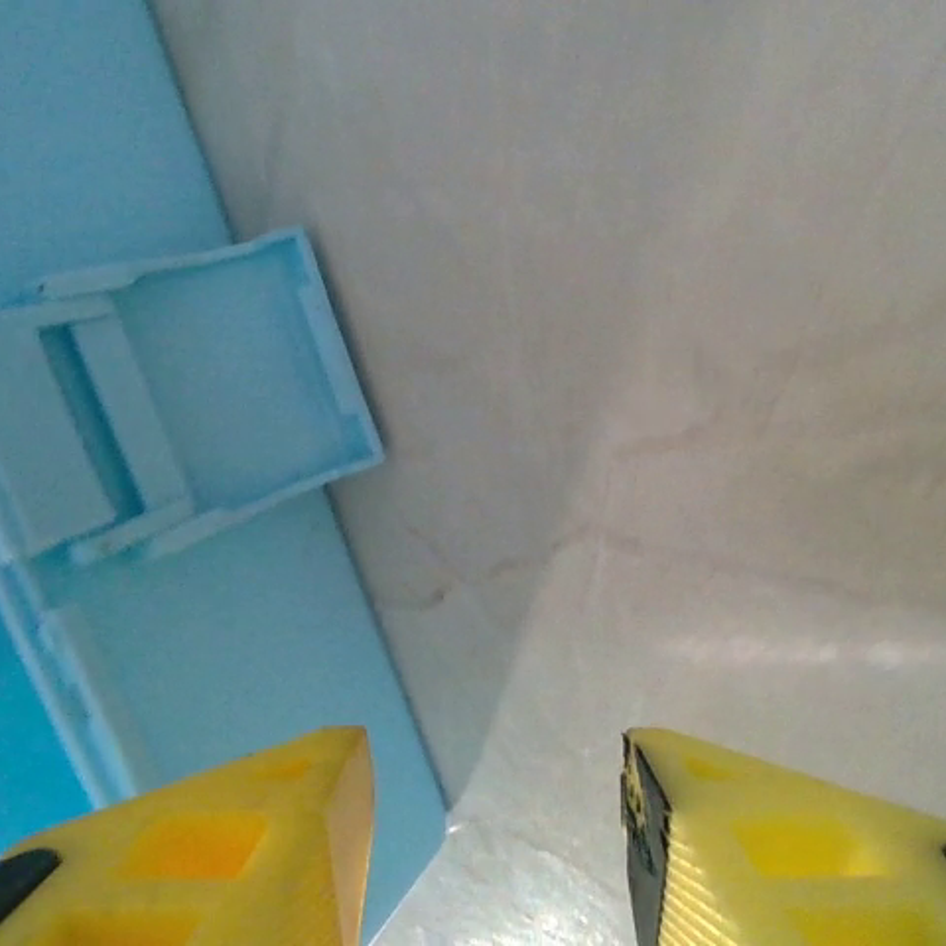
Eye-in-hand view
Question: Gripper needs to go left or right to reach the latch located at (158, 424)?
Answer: Left.

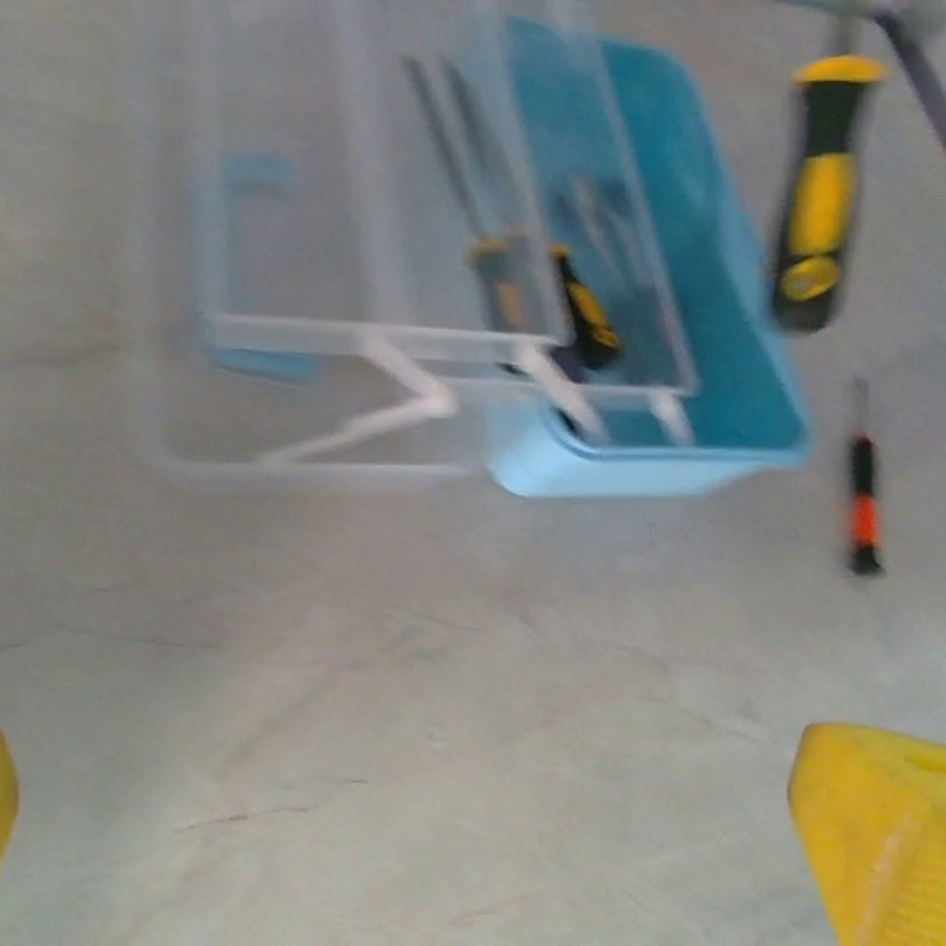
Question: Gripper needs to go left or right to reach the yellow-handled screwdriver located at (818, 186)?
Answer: Right.

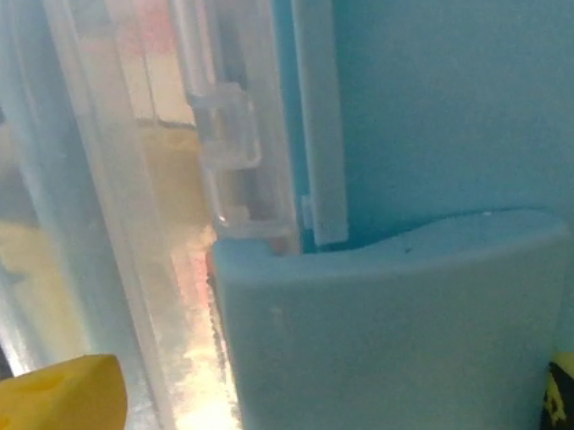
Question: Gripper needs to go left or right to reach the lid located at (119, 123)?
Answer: Left.

